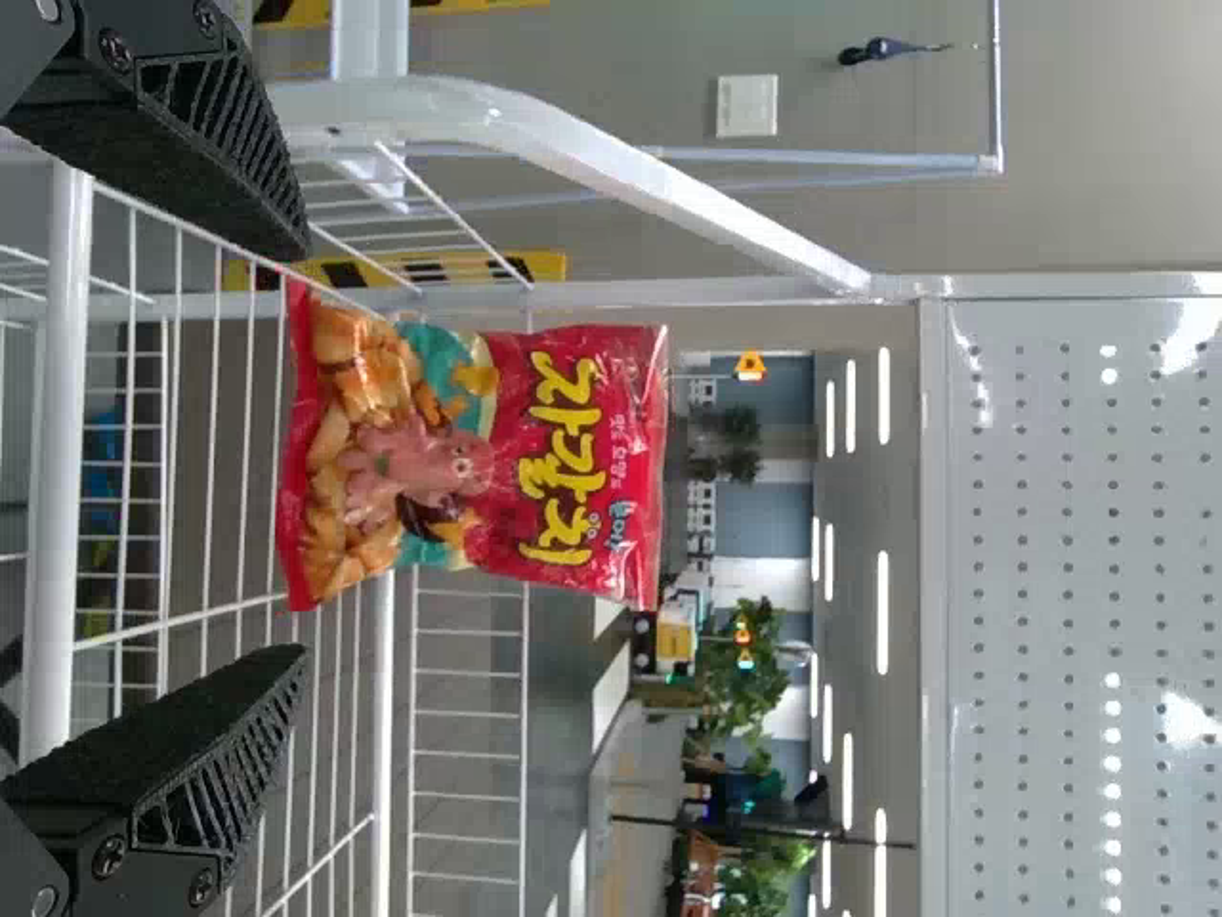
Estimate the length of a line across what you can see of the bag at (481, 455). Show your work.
Physical size ≈ 21.5 cm
Endpoints: (288, 445), (662, 465)
Apparent size = √((662 − 288)² + (465 − 445)²) = 375 px
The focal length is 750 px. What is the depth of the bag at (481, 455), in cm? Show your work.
Distance from the camera = focal length × physical size ÷ apparent size = 750 × 21.5 ÷ 375 = 43.0 cm
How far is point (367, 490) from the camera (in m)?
0.387
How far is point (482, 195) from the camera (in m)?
1.584
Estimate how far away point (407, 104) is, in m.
0.238
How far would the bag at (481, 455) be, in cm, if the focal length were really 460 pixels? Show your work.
Distance from the camera = focal length × physical size ÷ apparent size = 460 × 21.5 ÷ 375 = 26.4 cm
